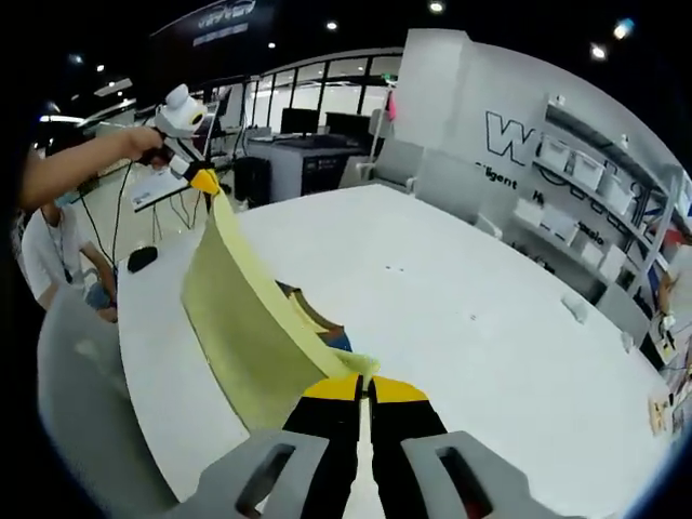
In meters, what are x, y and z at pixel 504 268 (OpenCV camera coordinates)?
(0.483, -0.005, 0.652)

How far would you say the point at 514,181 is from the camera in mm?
1898

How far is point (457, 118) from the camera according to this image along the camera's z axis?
1983mm

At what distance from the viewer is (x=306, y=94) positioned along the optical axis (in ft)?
12.084

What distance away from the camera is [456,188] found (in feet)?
4.419

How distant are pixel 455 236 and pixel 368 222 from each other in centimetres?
32.8

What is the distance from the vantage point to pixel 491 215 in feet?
7.232

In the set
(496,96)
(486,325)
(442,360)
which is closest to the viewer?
(442,360)

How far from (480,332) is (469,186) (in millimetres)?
1245

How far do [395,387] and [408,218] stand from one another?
78.0 centimetres

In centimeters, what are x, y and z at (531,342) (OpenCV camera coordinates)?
(39.9, 16.7, 40.0)

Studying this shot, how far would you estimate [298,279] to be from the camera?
45.3 centimetres

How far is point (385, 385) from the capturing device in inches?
3.70

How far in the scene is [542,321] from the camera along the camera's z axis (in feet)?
1.521

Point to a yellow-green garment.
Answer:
[243, 324]

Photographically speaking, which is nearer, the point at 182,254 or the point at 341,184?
the point at 182,254

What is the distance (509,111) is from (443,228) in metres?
2.135
